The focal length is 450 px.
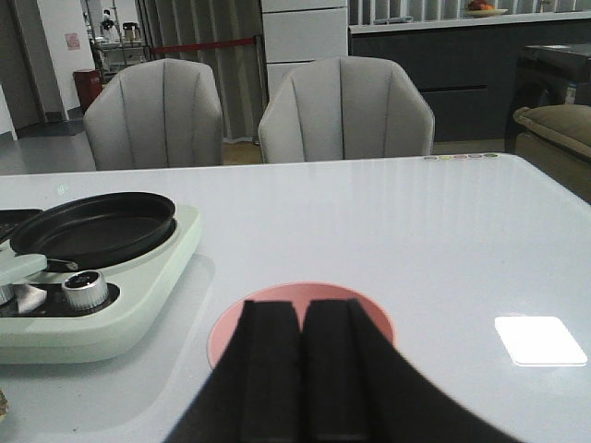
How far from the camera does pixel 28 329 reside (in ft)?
1.172

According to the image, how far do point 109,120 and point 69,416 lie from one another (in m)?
1.418

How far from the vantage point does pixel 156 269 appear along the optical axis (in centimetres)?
43.2

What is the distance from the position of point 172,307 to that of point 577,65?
1.742m

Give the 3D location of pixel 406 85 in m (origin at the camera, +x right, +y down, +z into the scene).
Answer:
(0.316, -0.348, 1.266)

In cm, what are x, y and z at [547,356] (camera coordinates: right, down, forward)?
(20.9, 12.0, 37.6)

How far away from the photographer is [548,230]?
584 mm

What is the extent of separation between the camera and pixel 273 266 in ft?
1.786

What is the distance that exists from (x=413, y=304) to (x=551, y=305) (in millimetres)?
129

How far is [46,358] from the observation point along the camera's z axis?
1.203ft

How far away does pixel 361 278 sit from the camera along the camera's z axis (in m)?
0.508

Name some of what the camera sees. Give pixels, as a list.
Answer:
- pink bowl [277,295]

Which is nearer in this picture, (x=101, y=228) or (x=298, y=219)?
(x=101, y=228)

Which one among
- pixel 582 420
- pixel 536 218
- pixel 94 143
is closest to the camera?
pixel 582 420

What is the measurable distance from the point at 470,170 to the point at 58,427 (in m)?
0.728

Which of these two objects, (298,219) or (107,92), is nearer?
(298,219)

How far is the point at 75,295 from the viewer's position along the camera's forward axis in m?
0.371

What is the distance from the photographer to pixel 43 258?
0.394m
